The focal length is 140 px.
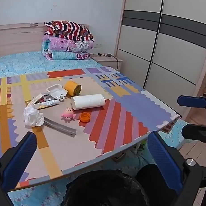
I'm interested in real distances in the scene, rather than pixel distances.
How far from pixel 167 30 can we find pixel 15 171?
6.989 feet

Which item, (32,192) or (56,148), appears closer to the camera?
(56,148)

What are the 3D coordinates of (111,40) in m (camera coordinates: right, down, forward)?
(0.178, -1.171, 2.417)

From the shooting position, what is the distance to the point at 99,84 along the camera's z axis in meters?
0.591

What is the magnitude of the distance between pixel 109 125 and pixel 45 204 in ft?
1.222

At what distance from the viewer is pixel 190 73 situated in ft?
4.975

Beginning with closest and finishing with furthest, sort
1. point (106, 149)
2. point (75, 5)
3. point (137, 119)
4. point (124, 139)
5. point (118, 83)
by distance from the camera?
point (106, 149)
point (124, 139)
point (137, 119)
point (118, 83)
point (75, 5)

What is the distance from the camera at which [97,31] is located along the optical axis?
2.175 meters

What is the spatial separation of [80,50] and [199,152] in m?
2.015

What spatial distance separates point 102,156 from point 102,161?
0.044ft

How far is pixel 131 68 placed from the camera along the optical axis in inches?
92.27

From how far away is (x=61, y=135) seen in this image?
1.077 feet

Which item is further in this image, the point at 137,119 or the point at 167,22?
the point at 167,22

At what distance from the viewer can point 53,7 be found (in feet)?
5.197

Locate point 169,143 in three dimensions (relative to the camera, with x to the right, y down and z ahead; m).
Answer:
(0.407, 0.248, 0.743)

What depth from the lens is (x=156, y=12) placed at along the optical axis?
1.658m

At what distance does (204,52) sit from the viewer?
1.272 metres

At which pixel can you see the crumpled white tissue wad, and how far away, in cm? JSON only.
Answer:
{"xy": [33, 118], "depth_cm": 31.7}
